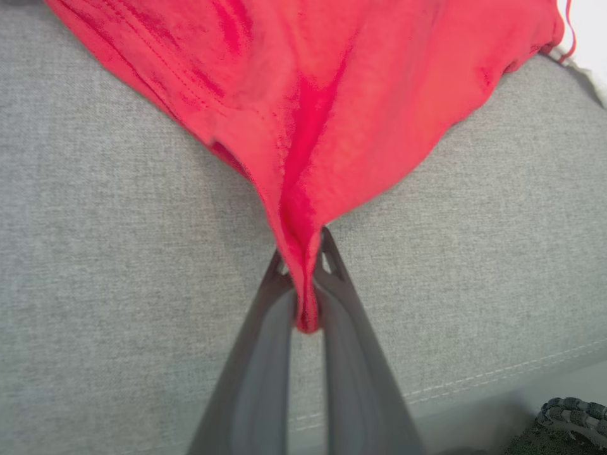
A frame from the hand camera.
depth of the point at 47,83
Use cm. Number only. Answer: 12.6
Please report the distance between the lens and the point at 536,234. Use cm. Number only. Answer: 17.4
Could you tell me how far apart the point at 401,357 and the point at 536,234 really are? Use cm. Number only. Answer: 10.6
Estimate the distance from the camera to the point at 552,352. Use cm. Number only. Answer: 17.6
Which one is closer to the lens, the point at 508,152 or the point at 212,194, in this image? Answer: point at 212,194
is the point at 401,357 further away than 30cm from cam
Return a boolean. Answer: False
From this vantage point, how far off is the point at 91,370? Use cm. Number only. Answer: 11.3
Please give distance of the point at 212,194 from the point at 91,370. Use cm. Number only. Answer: 8.2
